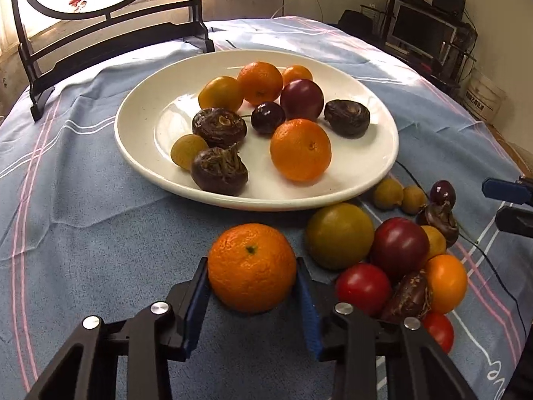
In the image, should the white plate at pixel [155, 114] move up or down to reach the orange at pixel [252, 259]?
down
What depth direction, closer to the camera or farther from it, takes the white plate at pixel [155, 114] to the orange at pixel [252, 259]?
closer
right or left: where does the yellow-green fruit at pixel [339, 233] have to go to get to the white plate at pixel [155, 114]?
left
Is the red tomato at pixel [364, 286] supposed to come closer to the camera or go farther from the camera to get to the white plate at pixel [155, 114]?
farther
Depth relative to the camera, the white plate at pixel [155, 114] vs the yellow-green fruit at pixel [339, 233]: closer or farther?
farther
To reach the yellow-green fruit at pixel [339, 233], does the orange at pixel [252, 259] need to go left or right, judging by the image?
right
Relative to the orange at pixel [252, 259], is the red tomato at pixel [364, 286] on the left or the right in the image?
right
